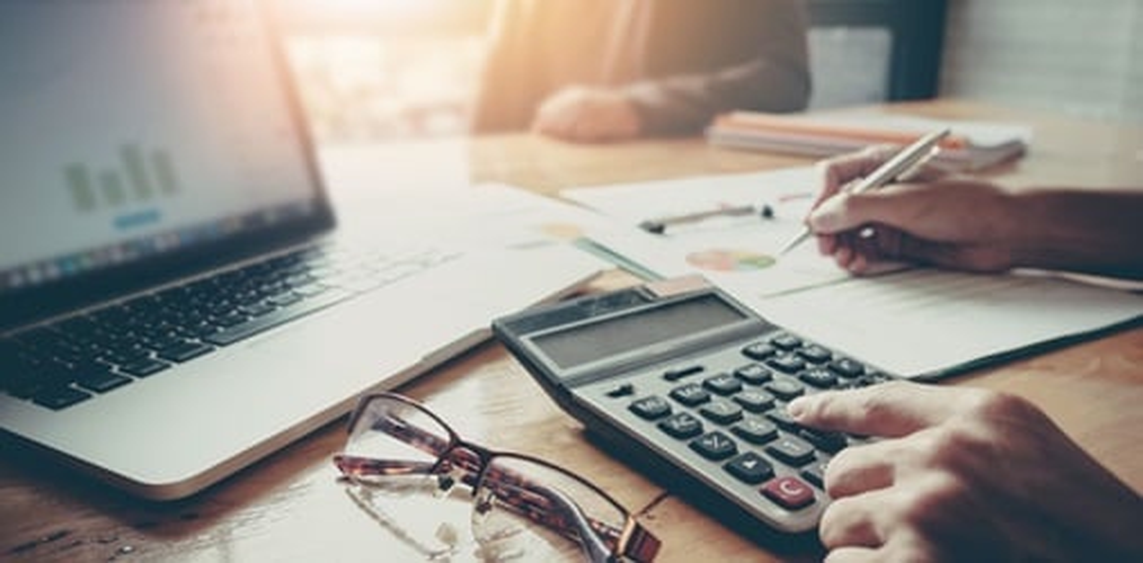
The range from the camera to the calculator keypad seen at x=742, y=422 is 58.3 cm.
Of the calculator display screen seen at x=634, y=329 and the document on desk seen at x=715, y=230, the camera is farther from the document on desk.
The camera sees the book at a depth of 116.1 cm.
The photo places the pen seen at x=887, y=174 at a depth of 84.8 cm.
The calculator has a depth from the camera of 59.9 cm.
